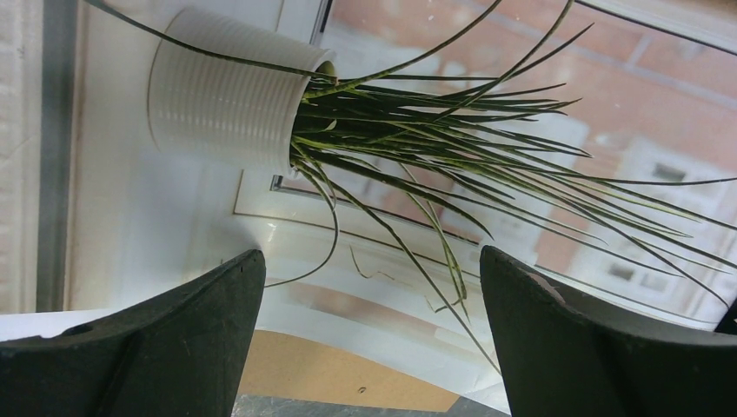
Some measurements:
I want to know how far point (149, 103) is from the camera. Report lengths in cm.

around 10.8 cm

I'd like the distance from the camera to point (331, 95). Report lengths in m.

around 0.133 m

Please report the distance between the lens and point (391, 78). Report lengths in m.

around 0.143 m

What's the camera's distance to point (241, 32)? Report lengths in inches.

around 4.3 in

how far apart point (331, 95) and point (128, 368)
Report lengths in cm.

around 10.0 cm

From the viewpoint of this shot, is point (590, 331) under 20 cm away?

yes

